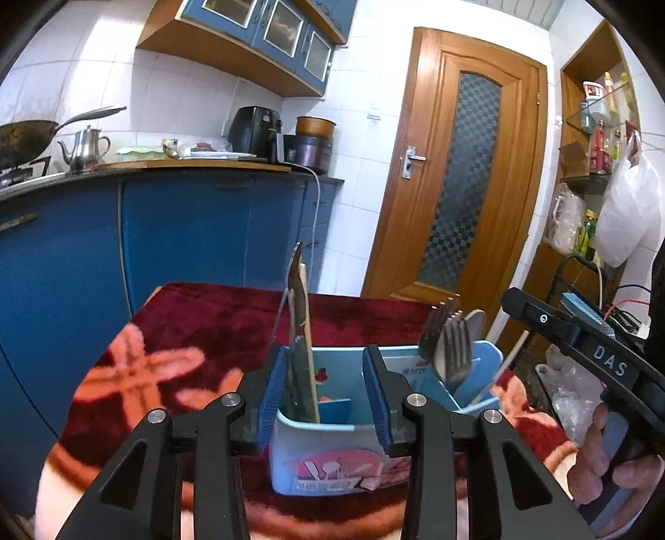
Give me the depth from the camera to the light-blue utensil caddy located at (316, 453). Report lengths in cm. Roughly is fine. ~11 cm
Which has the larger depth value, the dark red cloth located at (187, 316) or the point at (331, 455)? the dark red cloth located at (187, 316)
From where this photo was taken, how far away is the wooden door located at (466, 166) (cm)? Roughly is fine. ~111 cm
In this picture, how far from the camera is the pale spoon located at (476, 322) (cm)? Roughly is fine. ~16 cm
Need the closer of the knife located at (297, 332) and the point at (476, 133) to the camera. the knife located at (297, 332)
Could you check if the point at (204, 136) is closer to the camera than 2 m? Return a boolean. true
